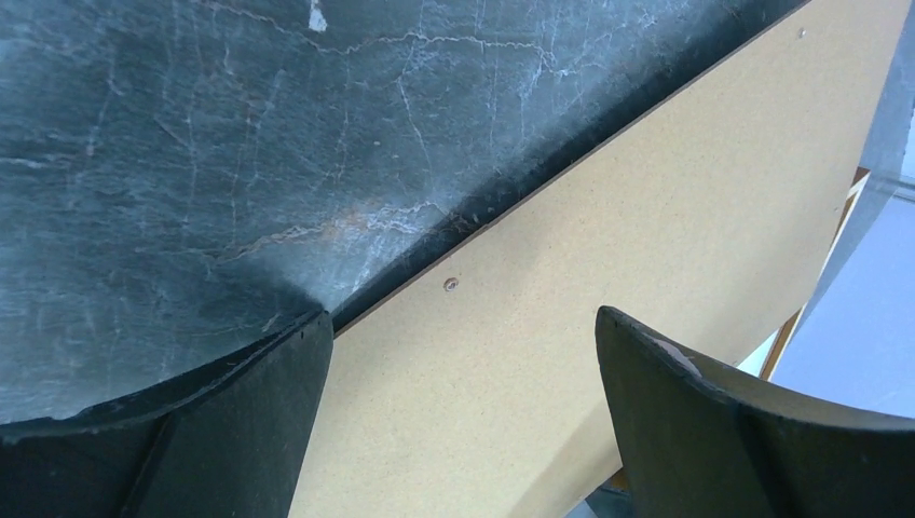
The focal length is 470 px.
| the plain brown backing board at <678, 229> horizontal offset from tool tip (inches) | 4.4 to the right |
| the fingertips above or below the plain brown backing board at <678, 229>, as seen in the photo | below |
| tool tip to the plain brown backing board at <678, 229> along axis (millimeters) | 83 |
